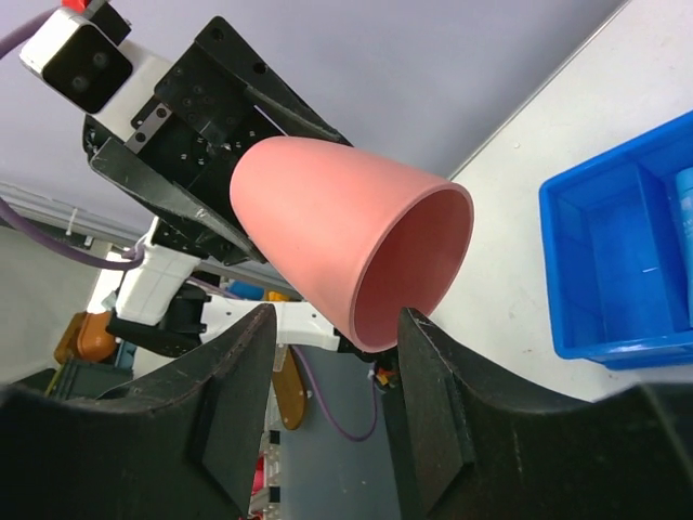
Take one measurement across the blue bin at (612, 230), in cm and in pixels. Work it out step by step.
True size ≈ 21.6 cm
Edge pixels: (616, 148), (616, 368)
Apparent size = 368 - 148 = 220 px
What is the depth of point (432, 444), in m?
0.09
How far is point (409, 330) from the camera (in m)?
0.12
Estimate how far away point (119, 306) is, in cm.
51.5
